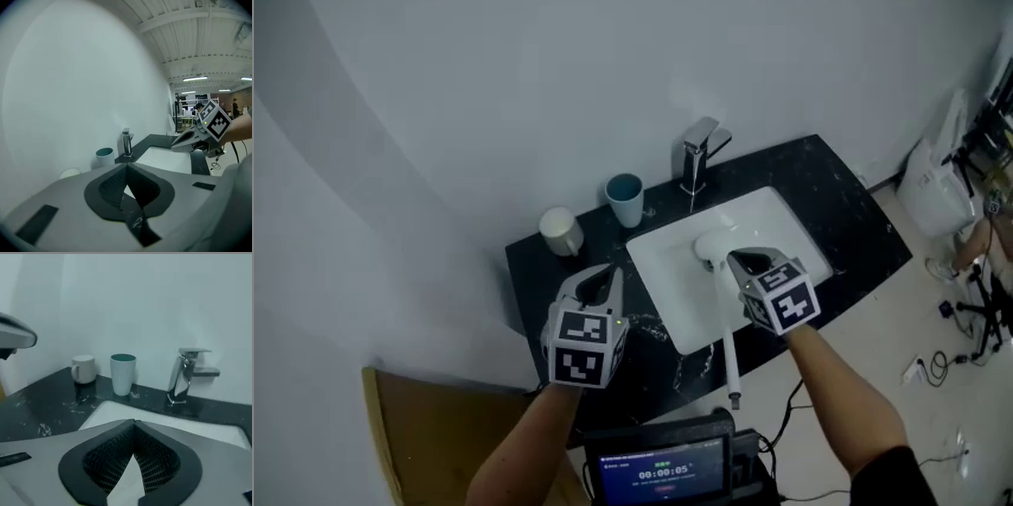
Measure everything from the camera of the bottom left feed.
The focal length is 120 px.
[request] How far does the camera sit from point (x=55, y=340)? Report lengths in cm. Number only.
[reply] 50.6
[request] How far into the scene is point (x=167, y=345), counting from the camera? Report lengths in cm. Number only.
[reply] 39.0
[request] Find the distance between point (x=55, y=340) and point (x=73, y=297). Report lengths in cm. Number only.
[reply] 22.0
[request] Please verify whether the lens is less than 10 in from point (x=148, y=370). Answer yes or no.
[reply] no
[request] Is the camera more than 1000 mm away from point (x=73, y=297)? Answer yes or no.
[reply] no
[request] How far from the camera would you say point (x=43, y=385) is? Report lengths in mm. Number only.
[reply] 437
